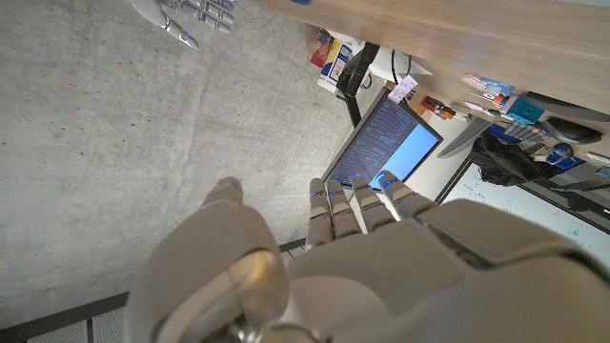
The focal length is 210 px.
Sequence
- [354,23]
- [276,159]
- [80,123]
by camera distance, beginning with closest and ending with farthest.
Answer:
[354,23], [80,123], [276,159]

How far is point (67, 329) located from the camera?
102.6 cm

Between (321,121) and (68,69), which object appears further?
(321,121)

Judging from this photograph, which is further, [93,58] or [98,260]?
[98,260]

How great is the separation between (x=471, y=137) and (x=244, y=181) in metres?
1.404

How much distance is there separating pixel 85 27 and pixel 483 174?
2.030 m

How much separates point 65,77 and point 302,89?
97.2 cm

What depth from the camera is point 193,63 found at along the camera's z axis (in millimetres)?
848

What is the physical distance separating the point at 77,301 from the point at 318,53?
1691mm

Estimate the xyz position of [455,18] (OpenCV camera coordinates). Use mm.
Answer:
(220, -221, 311)

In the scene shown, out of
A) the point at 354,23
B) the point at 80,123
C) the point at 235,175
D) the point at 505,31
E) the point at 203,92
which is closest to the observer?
the point at 505,31

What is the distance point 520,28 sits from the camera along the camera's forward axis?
26.3 cm

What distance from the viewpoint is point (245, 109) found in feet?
3.604

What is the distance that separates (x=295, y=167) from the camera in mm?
1613

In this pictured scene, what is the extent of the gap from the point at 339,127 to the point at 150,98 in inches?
49.03

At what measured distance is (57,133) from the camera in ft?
2.314

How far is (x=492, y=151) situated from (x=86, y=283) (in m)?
2.262

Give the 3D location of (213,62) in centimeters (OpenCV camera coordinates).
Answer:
(-39.2, -46.4, 89.1)

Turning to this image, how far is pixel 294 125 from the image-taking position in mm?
1373

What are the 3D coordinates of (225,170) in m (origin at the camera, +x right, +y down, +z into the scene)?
(-0.466, -0.064, 1.221)

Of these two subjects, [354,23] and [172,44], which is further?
[172,44]

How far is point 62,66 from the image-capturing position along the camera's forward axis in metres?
0.636

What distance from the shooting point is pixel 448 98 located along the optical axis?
3.256ft
